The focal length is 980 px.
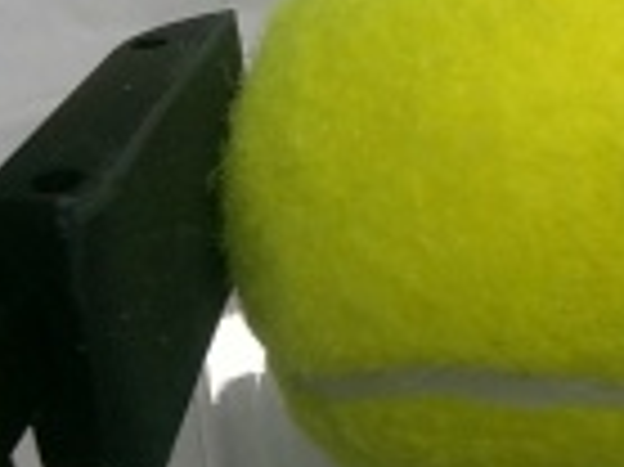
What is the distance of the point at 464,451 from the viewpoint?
8.5cm

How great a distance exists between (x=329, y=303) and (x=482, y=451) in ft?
0.06

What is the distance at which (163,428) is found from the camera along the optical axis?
0.09 metres

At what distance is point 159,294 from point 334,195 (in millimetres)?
18

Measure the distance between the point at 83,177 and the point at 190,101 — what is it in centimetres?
1.7

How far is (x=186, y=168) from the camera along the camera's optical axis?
0.313ft

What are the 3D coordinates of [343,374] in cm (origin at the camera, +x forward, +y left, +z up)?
(8.8, -0.3, -1.2)

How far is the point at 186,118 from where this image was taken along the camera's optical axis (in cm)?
9.6

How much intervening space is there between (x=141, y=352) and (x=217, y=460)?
71 millimetres

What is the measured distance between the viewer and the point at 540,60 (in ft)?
0.25

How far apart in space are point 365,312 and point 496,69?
0.02 meters

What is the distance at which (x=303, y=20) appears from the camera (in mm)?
92

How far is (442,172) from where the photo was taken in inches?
3.10

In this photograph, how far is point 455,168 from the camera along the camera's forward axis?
7.8 cm

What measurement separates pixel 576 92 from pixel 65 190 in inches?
1.66

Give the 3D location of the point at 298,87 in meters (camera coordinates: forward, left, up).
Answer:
(0.090, 0.001, 0.013)

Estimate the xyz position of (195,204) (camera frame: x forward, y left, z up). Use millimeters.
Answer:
(98, 11, 3)

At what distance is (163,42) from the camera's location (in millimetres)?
105
